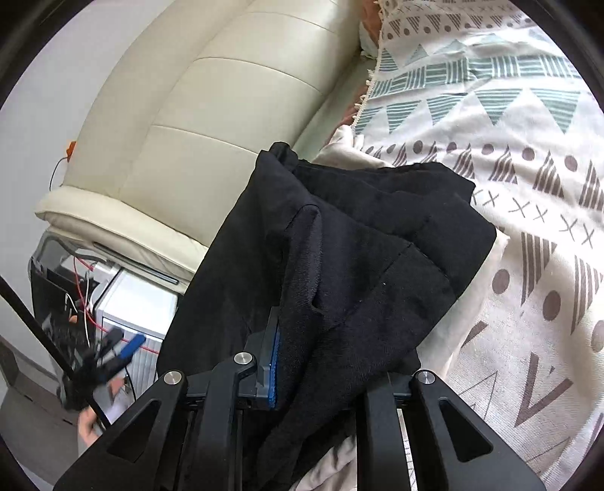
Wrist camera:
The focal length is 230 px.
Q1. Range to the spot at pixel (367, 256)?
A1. approx. 11.7 cm

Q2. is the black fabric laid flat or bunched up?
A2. Bunched up

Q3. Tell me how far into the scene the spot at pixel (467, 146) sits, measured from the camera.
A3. approx. 19.2 cm

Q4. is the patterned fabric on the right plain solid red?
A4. No, it's white with teal and grey-brown shapes.

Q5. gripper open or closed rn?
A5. Partly open, around fabric

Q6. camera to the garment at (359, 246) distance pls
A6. approx. 12.3 cm

